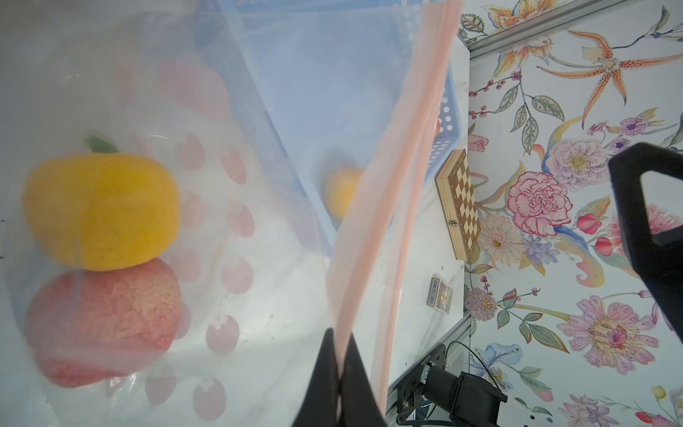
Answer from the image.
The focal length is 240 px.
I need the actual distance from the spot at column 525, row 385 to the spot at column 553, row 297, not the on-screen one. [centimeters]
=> Around 24.2 centimeters
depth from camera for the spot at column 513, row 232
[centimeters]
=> Around 65.8 centimeters
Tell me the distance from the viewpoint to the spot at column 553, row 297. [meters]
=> Around 0.601 meters
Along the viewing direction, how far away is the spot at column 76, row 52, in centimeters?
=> Around 15.4 centimeters
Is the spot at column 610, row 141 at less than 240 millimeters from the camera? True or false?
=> False
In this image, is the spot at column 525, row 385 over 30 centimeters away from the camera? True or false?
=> True
